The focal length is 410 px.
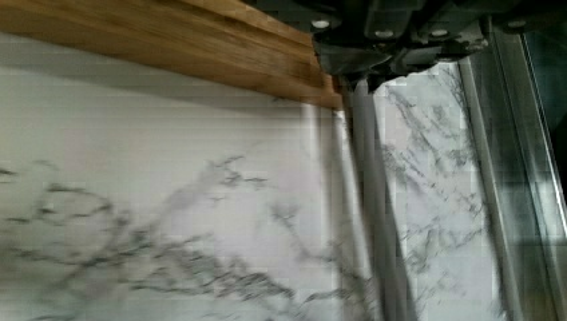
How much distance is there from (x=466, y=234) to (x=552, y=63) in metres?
0.228

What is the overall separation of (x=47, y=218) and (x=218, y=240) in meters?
0.068

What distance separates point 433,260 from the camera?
280 millimetres

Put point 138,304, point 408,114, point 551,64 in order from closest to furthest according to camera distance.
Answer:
1. point 138,304
2. point 408,114
3. point 551,64

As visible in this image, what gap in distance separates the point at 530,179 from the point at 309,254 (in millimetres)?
207

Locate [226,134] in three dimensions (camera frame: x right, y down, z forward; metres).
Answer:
(-0.030, -0.011, 0.199)

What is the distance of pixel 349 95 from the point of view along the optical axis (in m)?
0.218

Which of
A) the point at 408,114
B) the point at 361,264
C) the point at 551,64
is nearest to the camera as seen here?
the point at 361,264

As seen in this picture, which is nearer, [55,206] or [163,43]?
[55,206]

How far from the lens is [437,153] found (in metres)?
0.313

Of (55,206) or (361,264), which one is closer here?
(55,206)

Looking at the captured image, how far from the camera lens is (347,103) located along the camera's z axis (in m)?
0.220

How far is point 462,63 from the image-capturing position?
0.364 metres

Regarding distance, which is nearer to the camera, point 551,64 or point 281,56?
point 281,56

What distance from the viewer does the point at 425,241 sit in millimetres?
279

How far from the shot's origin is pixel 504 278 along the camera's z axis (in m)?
0.331

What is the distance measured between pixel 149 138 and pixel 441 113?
24.0 cm

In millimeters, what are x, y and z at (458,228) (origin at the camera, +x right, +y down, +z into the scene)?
(125, 53, 307)

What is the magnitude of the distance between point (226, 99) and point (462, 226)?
209 millimetres

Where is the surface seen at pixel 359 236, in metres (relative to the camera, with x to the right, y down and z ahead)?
(0.040, 0.046, 0.240)

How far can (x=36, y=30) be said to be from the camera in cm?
15.0

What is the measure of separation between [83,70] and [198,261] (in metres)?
0.091

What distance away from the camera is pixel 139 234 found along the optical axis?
0.163 metres
